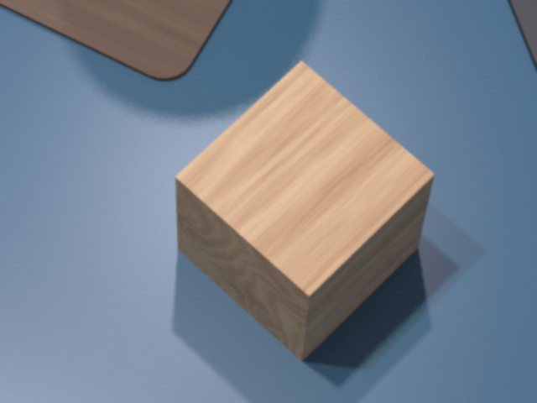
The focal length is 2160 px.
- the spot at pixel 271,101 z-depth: 0.674 m
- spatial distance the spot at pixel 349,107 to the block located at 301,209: 0.038 m
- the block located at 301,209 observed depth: 0.658 m
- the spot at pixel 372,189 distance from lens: 0.662 m
